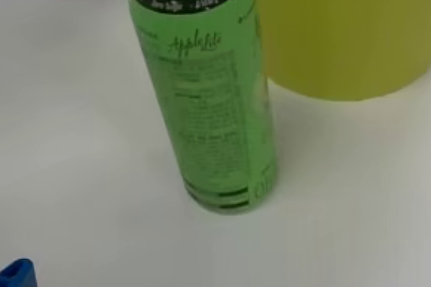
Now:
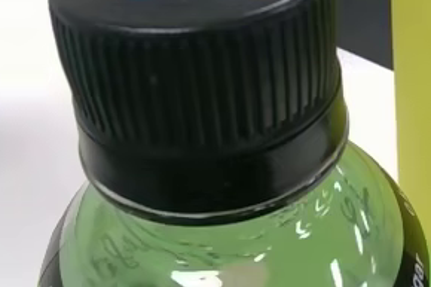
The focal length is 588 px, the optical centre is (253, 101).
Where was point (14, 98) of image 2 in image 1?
out of view
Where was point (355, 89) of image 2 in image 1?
out of view
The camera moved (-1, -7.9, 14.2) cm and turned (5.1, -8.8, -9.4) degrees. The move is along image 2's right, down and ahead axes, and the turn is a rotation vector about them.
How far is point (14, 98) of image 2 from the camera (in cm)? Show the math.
In image 1: out of view, so can't triangulate
Estimated depth ≈ 48.9 cm
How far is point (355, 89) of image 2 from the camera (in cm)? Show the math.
In image 1: out of view, so can't triangulate
Estimated depth ≈ 45.9 cm
